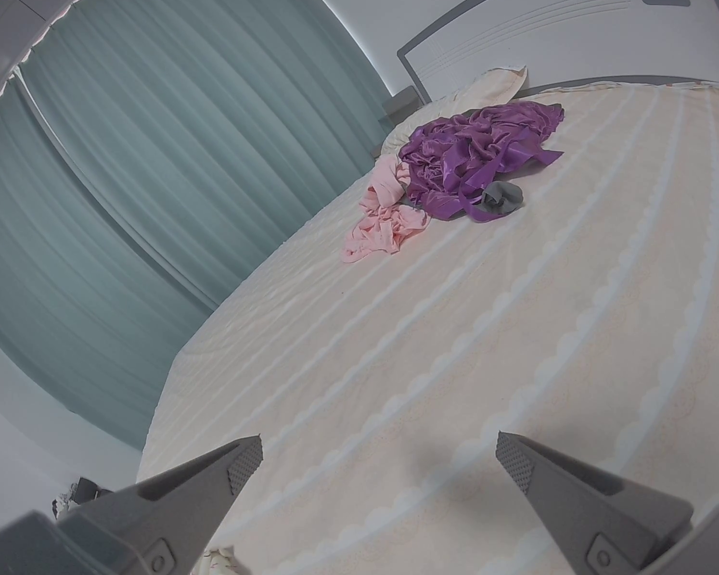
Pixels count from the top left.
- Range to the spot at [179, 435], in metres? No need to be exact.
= 0.46
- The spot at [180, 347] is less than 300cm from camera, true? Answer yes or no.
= yes
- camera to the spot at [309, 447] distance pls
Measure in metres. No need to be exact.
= 0.23
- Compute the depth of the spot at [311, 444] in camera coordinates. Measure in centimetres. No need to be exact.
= 24
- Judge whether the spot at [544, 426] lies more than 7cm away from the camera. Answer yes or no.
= yes
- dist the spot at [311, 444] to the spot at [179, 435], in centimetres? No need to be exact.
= 48
